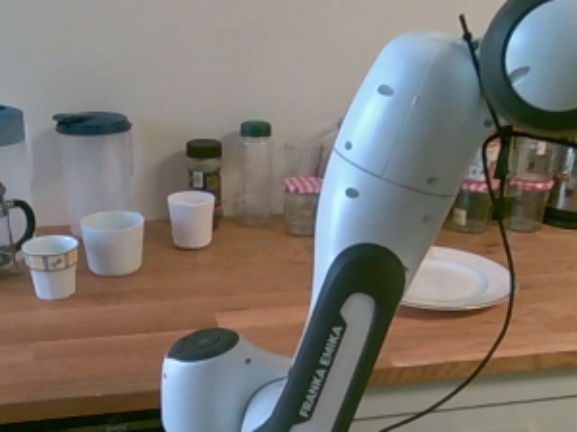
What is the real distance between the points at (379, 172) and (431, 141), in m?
0.04
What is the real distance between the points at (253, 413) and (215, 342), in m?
0.08
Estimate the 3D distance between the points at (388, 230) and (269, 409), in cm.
19.3
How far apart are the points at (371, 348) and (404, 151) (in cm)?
15.6
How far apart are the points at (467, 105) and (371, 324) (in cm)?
18.3
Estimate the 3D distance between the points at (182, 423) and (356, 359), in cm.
19.6
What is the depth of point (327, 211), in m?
0.64
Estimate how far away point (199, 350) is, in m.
0.72
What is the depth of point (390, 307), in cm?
61.4
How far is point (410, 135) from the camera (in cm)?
59.2
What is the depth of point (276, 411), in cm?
64.8
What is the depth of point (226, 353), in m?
0.72
